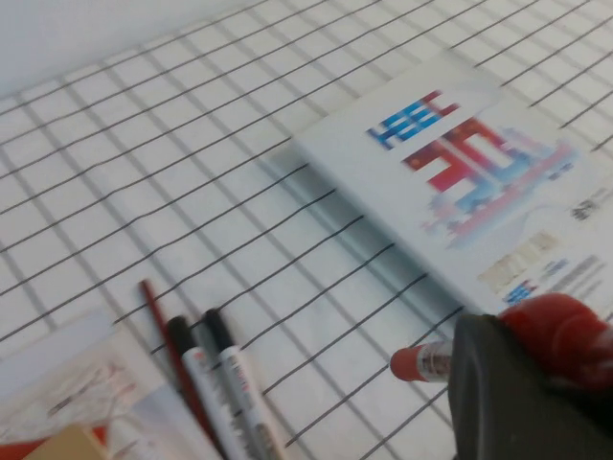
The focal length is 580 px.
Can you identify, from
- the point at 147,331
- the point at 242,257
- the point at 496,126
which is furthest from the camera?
the point at 496,126

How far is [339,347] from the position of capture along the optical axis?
1.480ft

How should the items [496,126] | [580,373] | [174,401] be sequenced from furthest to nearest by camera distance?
[496,126], [174,401], [580,373]

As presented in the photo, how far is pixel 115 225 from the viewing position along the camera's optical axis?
0.51m

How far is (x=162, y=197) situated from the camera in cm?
53.3

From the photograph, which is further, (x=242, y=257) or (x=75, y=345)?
(x=242, y=257)

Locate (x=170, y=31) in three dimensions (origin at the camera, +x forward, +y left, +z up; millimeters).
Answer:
(671, 149, 238)

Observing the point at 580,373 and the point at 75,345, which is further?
the point at 75,345

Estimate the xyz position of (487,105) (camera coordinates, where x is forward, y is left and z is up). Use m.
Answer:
(0.571, -0.182, 0.129)

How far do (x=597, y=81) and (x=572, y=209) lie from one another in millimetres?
225

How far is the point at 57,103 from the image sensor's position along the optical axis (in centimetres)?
59.9

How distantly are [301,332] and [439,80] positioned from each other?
0.30 metres

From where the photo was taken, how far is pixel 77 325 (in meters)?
0.46

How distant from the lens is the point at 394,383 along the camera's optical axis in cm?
43.5

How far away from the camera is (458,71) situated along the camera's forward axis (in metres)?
0.60

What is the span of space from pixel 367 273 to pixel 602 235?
194 mm

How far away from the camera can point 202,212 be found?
0.53 meters

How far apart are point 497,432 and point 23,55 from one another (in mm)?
625

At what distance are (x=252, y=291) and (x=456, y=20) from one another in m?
0.44

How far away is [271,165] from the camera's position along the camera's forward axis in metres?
0.56

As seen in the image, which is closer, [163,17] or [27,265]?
[27,265]

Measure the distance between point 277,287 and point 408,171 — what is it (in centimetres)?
15.8

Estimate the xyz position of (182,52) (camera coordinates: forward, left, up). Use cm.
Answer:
(65.1, 13.1, 20.8)
